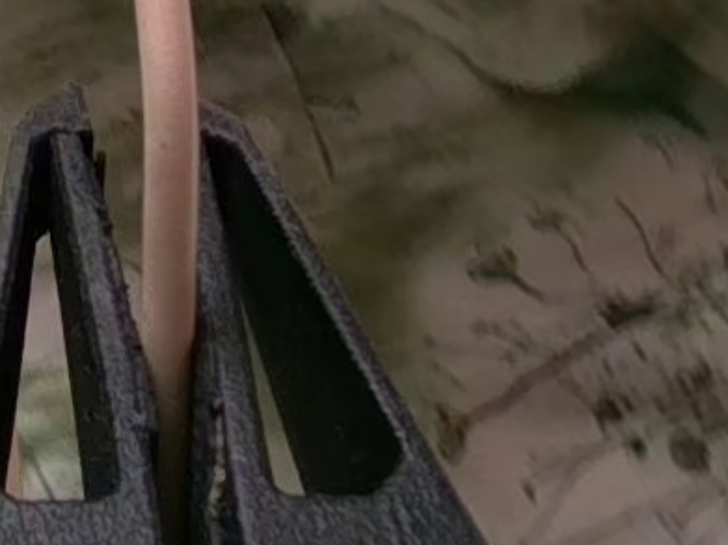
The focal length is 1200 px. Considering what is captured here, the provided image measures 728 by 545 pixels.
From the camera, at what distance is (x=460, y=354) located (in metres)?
0.278

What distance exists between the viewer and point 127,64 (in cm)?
28.9

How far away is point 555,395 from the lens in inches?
10.80

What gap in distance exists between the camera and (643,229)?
286mm

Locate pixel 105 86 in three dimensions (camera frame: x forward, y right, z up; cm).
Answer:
(28.8, -6.3, 4.6)

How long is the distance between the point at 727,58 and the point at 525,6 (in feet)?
0.149

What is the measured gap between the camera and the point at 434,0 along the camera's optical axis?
30.1cm

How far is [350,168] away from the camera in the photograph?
0.292m

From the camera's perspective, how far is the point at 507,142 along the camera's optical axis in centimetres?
29.4

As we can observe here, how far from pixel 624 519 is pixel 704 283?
0.052m

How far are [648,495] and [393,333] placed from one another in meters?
0.060

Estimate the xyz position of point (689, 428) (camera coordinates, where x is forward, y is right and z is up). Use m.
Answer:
(0.273, 0.063, -0.031)

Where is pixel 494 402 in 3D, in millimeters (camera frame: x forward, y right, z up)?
(275, 26, -27)

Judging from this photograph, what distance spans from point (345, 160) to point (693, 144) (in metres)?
0.076

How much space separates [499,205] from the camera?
29.0cm

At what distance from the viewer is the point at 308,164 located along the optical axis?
29.2cm
